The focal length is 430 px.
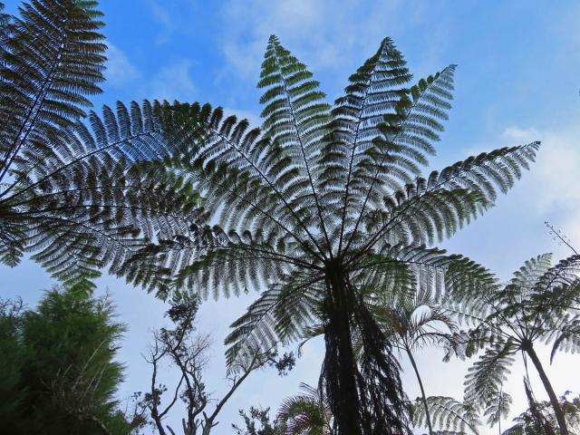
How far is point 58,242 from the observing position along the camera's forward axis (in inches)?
157

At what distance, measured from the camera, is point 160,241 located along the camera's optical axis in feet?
11.9

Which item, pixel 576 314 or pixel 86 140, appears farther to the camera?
pixel 576 314

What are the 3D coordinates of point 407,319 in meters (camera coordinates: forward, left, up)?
(6.67, -1.80, -1.56)

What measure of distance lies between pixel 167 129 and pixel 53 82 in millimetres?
1053

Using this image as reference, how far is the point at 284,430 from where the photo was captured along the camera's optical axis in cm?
556

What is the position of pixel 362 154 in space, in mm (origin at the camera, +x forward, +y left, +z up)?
(3559, -590, 515)

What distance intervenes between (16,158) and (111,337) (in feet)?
14.3

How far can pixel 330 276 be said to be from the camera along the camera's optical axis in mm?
3129

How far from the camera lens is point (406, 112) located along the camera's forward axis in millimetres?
3531

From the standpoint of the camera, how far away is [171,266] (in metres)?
3.72

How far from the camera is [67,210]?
12.3ft

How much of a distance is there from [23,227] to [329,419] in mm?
4116

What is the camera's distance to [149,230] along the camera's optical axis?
13.4ft

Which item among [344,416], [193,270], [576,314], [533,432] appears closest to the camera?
[344,416]

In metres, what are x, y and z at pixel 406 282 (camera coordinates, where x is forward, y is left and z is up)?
(3.71, -0.99, -0.55)

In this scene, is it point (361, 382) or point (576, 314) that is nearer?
point (361, 382)

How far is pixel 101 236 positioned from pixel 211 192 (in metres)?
1.14

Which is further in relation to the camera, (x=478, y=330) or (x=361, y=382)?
(x=478, y=330)

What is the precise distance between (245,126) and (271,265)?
1209mm

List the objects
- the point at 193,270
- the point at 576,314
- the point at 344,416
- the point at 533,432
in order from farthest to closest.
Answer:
1. the point at 576,314
2. the point at 533,432
3. the point at 193,270
4. the point at 344,416

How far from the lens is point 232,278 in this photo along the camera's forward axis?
148 inches

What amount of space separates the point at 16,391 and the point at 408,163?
543cm
